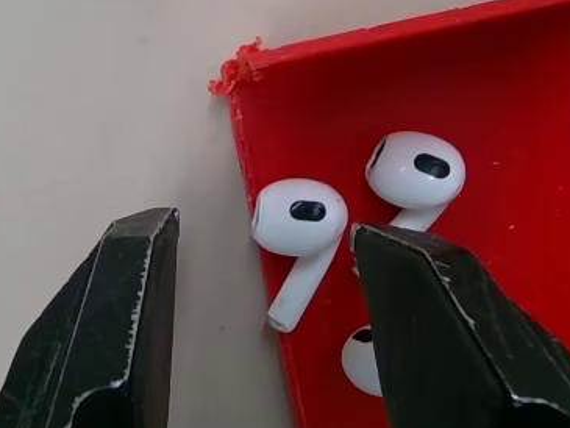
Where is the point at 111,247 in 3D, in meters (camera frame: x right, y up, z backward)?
(-0.025, -0.005, -0.086)

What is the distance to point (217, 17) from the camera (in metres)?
0.11

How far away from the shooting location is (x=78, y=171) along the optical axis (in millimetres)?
112

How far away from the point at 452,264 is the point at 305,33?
0.05 metres

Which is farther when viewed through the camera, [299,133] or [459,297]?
[299,133]

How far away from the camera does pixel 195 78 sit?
0.11 metres

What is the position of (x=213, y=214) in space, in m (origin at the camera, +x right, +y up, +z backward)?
(-0.014, 0.000, -0.115)

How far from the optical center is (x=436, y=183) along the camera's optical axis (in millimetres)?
109

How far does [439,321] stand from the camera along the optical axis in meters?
0.07

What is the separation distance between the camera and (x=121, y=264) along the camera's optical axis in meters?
0.08

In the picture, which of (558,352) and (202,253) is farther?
(202,253)

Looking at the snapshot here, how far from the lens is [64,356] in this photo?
0.206ft

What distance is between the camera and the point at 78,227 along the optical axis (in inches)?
4.48

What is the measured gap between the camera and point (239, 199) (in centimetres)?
11.5

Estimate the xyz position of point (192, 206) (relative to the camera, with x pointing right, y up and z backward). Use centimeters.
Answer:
(-1.7, 0.1, -11.5)

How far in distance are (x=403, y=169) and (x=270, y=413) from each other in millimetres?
54

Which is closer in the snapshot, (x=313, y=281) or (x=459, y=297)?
(x=459, y=297)

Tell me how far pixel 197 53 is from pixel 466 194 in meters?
0.06

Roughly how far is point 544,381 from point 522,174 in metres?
0.07

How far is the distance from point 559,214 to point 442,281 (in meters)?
0.06

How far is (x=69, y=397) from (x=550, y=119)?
102 millimetres
